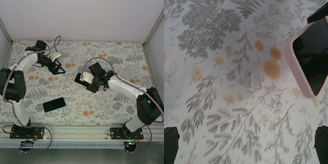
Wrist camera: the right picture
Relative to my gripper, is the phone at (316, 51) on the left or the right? right
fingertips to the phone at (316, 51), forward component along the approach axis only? 12.2 cm
